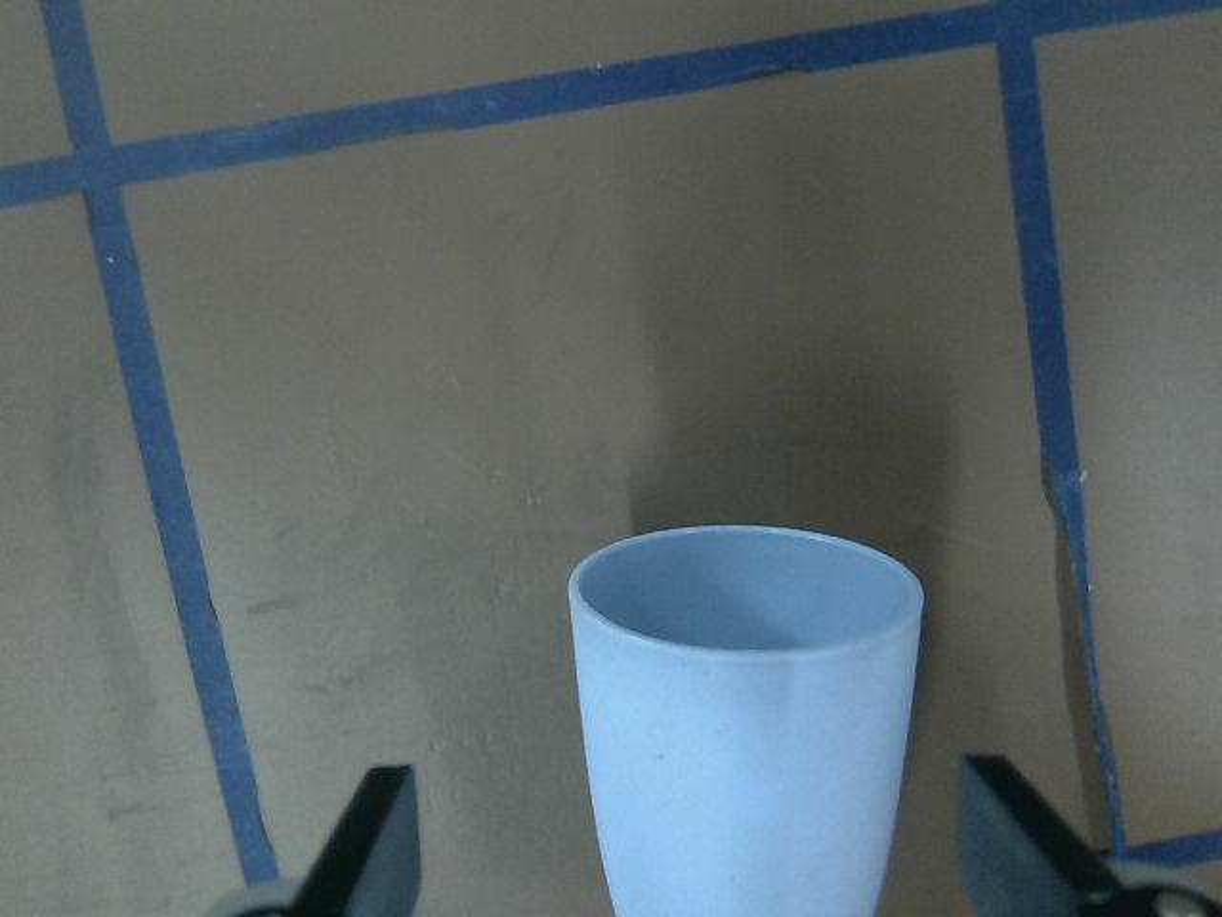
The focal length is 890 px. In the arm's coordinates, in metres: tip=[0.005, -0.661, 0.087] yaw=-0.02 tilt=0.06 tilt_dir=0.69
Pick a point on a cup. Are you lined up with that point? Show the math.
Cup: pixel (808, 663)
Where the gripper would land: (672, 747)
Gap right in the image ≈ 0.025 m
Gap up in the image ≈ 0.018 m
Image right, in the arm's axes = (cos(yaw), sin(yaw)) = (cos(-0.02), sin(-0.02)) = (1.000, -0.020)
Image up, in the arm's axes = (-sin(yaw), cos(yaw)) = (0.020, 1.000)
Move = gap right × image right + gap up × image up = 0.025 × (1.000, -0.020) + 0.018 × (0.020, 1.000) = (0.025, 0.017) m
New position = tip + move = (0.005, -0.661) + (0.025, 0.017) = (0.030, -0.644) m
Distance to move = √(0.025² + 0.017²) = 0.030 m
Lined up (within 0.02 m)? 0.030 ≥ 0.02, so no
